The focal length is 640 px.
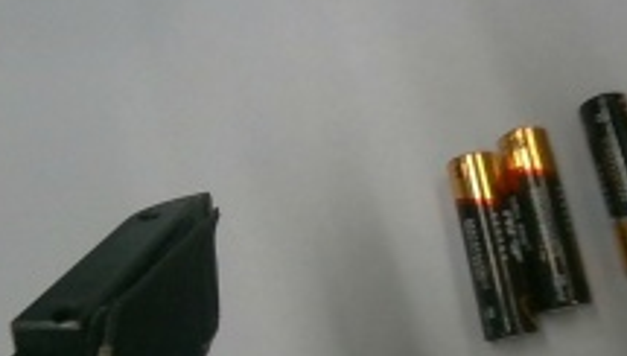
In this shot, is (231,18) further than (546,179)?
Yes

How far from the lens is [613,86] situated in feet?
0.597

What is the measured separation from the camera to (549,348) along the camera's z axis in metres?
0.159

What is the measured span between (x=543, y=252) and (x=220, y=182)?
0.299 ft

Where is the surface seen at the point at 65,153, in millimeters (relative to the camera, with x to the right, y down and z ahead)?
(-71, -7, 192)

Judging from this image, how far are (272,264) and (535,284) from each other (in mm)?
70

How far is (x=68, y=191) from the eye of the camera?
188 mm

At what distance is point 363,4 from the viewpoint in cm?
20.0

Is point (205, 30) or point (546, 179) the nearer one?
point (546, 179)

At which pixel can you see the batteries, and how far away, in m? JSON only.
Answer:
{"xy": [538, 231], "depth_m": 0.158}

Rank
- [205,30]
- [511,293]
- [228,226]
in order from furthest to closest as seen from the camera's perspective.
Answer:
1. [205,30]
2. [228,226]
3. [511,293]

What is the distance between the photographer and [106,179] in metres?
0.188

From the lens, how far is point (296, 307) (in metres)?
0.170

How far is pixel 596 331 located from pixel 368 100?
0.091 m

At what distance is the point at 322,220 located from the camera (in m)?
0.178

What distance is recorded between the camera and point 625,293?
0.161 meters

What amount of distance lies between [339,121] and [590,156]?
7.4cm

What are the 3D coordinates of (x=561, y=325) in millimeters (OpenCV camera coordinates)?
(66, 39, 161)
